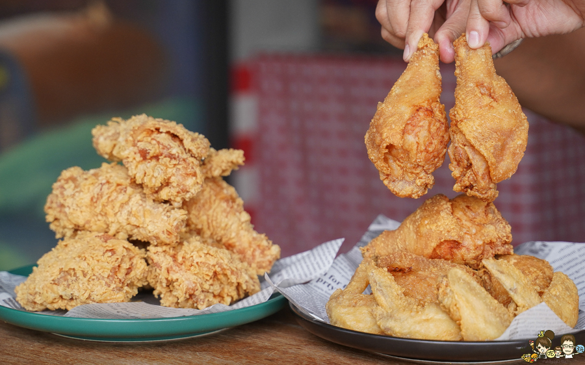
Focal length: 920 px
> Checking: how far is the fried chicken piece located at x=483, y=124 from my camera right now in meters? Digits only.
0.687
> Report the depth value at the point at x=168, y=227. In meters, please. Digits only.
0.729
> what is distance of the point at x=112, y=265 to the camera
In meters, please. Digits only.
0.711
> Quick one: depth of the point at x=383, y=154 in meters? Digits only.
0.709
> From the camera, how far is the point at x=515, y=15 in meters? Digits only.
0.792
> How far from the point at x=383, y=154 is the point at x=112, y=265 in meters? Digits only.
0.227
